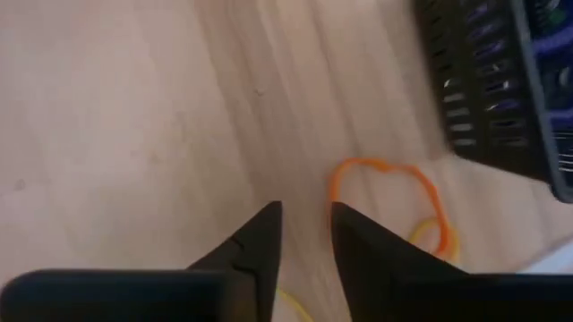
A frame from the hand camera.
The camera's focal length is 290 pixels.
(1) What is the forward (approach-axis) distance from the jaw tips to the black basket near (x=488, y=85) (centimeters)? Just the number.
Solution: 1.4
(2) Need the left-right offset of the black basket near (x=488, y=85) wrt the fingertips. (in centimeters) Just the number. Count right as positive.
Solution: 6.5
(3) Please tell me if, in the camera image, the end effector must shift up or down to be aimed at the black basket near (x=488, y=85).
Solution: up
